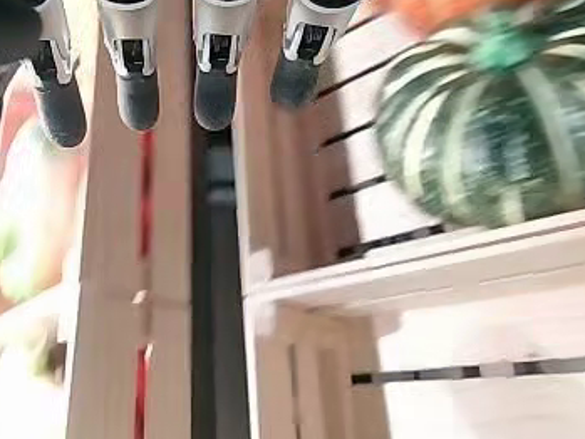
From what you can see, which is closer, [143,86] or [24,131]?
[143,86]

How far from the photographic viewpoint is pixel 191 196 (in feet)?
1.947

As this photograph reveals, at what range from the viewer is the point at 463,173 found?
420mm

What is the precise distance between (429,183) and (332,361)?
0.244 meters

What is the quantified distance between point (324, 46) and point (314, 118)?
0.563 metres

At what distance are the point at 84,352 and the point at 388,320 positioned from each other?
319 mm

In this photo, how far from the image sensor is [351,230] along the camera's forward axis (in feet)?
2.113

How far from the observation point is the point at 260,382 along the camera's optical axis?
1.639 ft

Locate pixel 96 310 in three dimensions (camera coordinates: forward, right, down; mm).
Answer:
(455, -177, 83)

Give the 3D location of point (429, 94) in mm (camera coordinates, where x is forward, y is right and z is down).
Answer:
(451, 102, -95)

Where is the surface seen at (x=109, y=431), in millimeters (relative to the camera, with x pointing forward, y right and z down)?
(426, -156, 184)

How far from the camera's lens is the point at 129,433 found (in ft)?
1.439

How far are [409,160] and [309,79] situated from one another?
0.281 m

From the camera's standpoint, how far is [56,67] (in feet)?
0.475

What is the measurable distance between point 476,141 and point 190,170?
310 mm

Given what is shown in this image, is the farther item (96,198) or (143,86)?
(96,198)

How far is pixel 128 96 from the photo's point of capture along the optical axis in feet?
0.566

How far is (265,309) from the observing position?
51.8 cm

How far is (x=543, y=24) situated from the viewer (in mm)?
441

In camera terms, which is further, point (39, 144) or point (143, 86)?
point (39, 144)

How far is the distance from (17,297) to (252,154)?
35.7 centimetres
